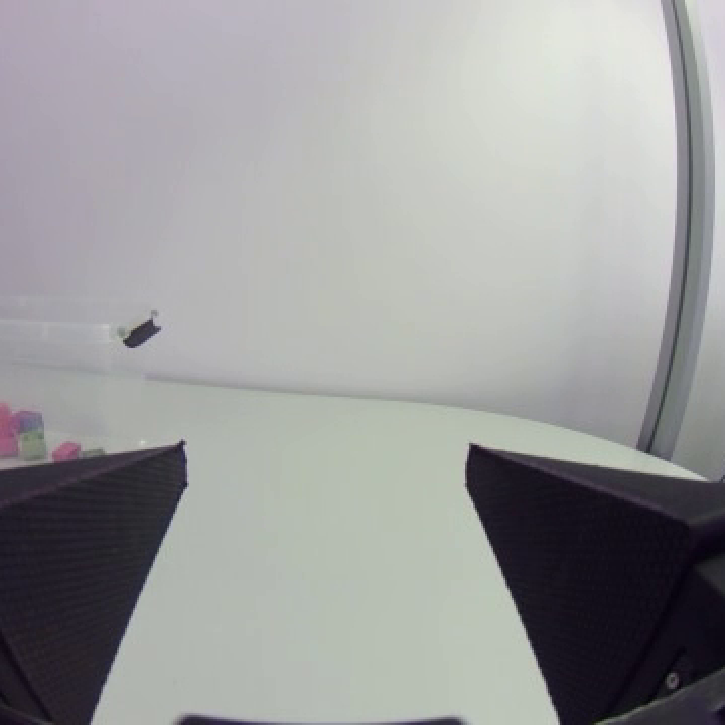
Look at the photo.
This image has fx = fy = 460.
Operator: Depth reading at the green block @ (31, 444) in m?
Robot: around 0.40 metres
